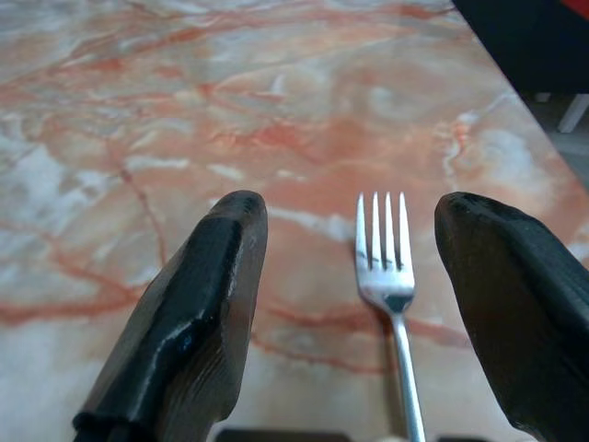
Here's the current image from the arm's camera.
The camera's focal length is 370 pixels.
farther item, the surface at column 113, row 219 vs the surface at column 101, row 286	The surface at column 113, row 219
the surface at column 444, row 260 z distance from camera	3.9 inches
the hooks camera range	Hooks not found
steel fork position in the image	column 390, row 285
